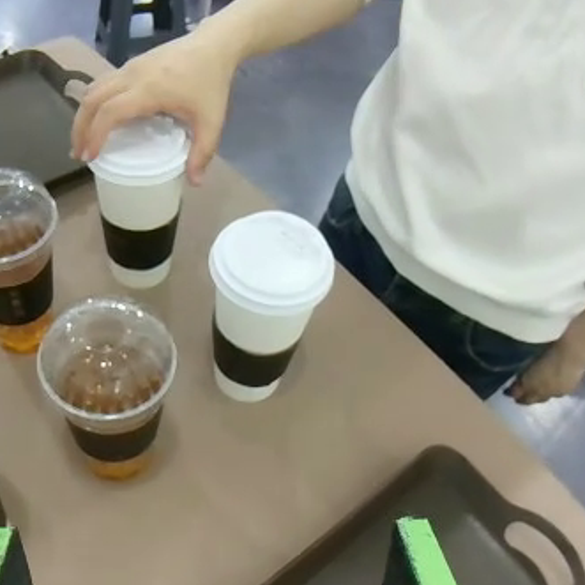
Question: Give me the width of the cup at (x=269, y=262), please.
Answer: 3.0 inches

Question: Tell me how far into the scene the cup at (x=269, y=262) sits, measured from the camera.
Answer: 17.3 inches

